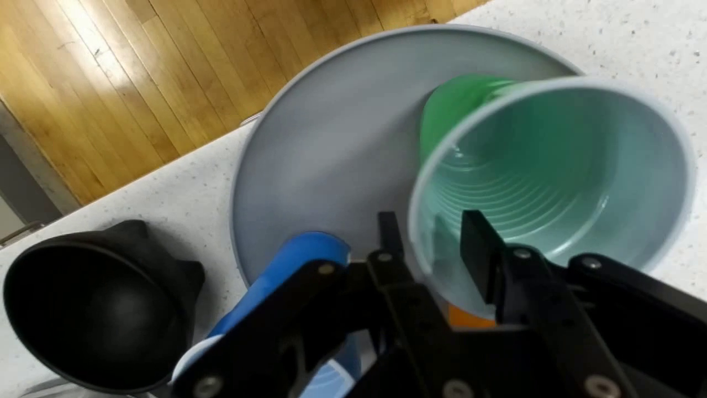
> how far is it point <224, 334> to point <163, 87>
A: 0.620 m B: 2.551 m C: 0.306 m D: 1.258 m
D
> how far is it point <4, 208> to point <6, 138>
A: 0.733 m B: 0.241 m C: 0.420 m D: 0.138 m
B
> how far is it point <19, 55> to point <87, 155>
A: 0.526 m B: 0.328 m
B
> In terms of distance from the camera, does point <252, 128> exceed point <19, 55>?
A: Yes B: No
B
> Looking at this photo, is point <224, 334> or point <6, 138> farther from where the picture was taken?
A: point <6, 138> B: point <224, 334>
A
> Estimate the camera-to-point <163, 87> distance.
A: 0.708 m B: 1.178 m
B
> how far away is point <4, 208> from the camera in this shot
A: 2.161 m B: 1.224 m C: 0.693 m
B
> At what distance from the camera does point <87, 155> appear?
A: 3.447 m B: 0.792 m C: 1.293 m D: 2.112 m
C
